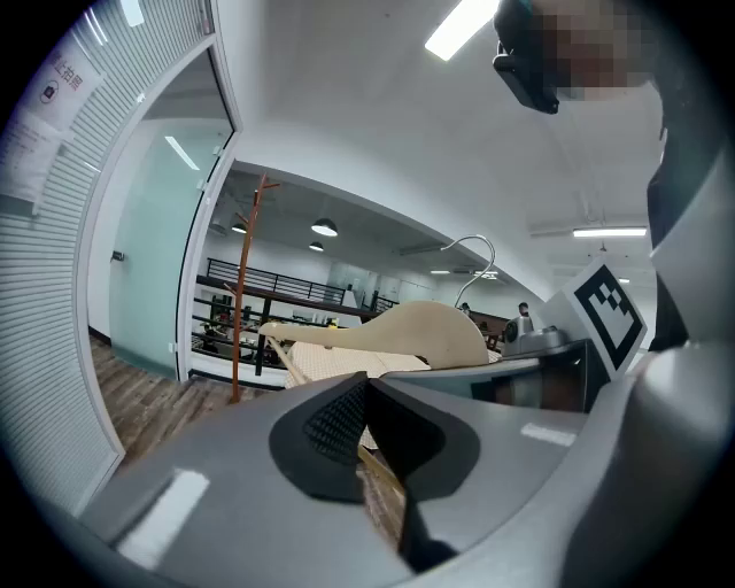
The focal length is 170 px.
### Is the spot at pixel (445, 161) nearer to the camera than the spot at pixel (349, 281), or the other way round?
the spot at pixel (445, 161)

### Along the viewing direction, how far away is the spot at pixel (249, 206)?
about 5.04 m

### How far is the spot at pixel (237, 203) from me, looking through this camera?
about 4.03 m

